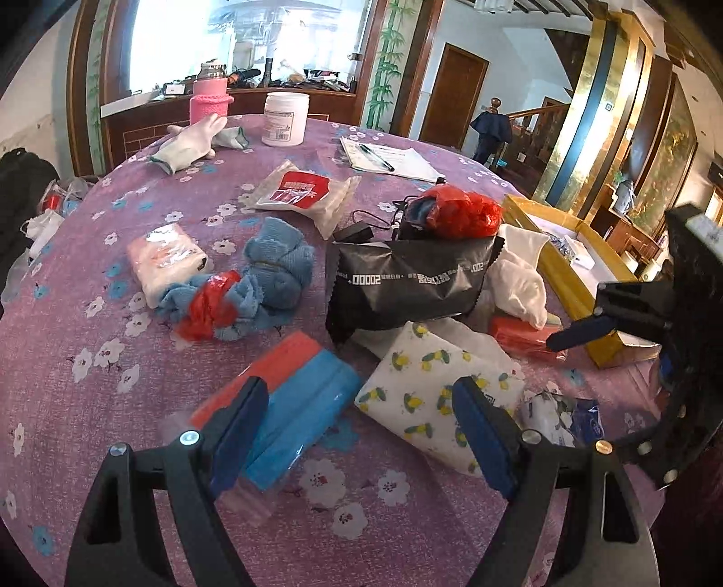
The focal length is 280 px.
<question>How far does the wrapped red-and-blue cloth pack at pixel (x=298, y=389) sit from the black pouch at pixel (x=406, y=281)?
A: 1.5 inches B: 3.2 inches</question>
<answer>B</answer>
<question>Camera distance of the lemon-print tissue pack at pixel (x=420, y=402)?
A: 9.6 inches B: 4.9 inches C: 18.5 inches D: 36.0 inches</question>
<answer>B</answer>
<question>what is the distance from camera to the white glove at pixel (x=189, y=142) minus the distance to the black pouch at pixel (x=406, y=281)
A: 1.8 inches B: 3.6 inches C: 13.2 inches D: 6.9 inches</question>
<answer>D</answer>
